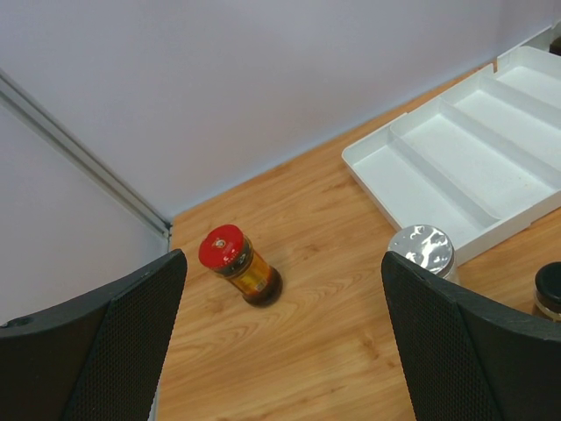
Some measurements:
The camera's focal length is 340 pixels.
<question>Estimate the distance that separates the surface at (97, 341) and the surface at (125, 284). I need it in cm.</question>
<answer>They're about 2.5 cm apart.</answer>
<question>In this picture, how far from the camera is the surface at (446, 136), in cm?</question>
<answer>56.5 cm, roughly.</answer>
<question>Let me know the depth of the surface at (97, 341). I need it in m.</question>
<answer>Roughly 0.079 m from the viewpoint.</answer>
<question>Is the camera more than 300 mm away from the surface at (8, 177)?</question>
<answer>yes</answer>
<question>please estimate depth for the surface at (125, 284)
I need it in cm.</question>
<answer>I'd estimate 10.2 cm.</answer>
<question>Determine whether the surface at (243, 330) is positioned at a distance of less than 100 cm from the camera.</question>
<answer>yes</answer>
